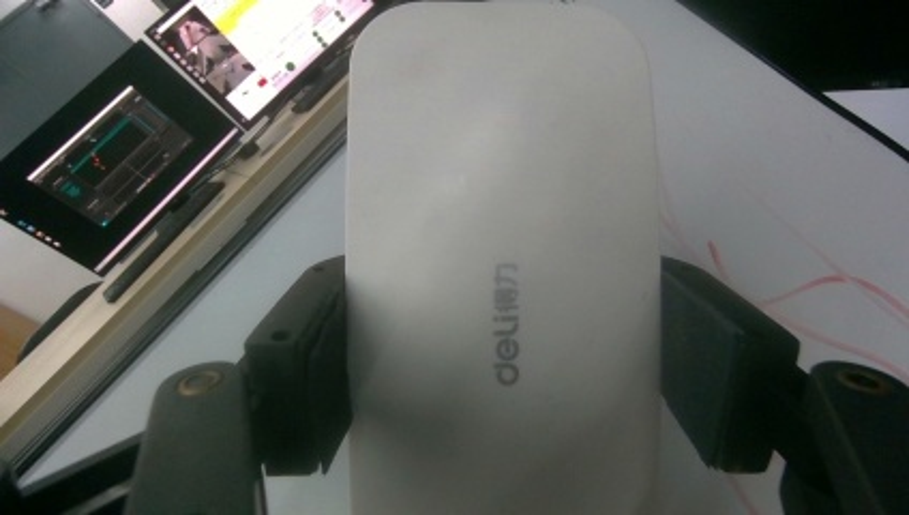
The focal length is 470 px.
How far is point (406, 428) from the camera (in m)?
0.086
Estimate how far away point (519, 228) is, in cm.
8.9
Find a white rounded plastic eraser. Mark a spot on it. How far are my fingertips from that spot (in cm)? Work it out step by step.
Where the fingertips would meet: at (497, 284), depth ≈ 11.2 cm
White rounded plastic eraser: at (502, 254), depth ≈ 8.8 cm
Forward = object depth - fingertip depth = 8.8 - 11.2 = -2.4 cm
Right of the fingertips ≈ -0.1 cm
Down from the fingertips ≈ -0.7 cm
Distance = √(forward² + right² + down²) = √((-2.4)² + (-0.1)² + (-0.7)²) = 2.5 cm
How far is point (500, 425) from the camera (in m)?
0.085
